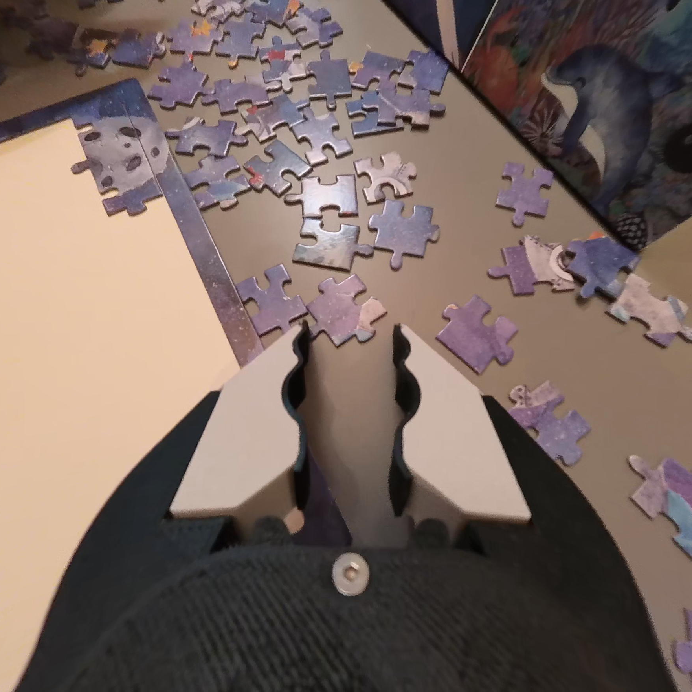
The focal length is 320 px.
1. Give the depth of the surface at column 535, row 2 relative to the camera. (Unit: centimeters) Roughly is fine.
16 cm
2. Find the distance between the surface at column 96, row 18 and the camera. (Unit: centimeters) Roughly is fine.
23 cm
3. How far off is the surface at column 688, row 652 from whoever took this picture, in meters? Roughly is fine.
0.11 m
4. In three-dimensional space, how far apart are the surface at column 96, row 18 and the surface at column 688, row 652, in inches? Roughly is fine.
19 in
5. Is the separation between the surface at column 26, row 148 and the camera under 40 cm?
yep
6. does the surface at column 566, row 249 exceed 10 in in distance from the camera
nope
